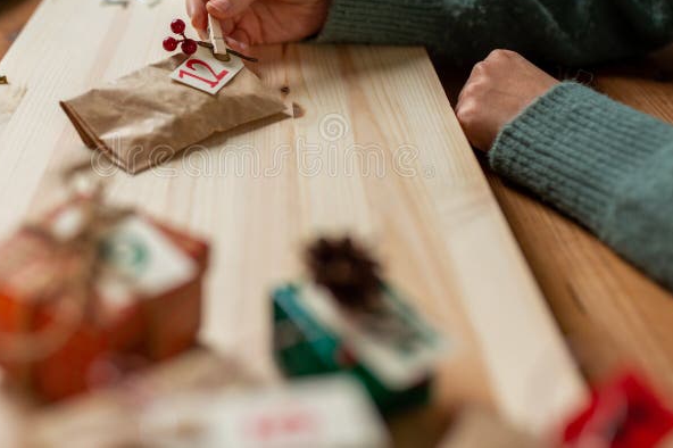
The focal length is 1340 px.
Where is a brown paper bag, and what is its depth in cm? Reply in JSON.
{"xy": [165, 114], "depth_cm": 79.6}
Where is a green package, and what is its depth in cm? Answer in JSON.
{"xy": [342, 356], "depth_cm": 56.6}
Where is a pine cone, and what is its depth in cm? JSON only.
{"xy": [346, 272], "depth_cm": 57.4}
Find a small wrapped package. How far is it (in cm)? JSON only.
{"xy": [85, 298], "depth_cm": 55.7}
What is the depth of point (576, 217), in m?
0.752
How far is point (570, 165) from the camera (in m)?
0.759
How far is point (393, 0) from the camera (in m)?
0.942
